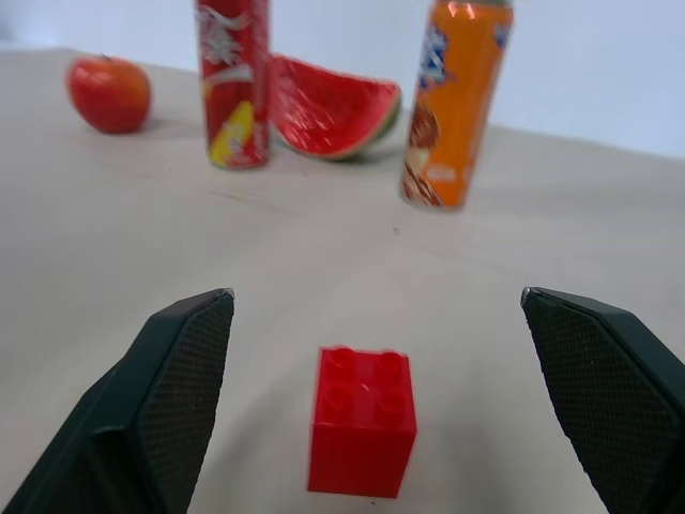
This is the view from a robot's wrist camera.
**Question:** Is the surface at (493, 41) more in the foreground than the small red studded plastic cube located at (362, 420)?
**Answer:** No

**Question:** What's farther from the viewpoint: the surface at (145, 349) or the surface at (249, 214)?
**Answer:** The surface at (249, 214)

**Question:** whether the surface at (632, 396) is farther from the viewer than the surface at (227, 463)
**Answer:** No

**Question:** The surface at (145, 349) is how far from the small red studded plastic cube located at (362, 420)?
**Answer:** Approx. 68 millimetres

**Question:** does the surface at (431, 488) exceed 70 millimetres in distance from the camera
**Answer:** Yes

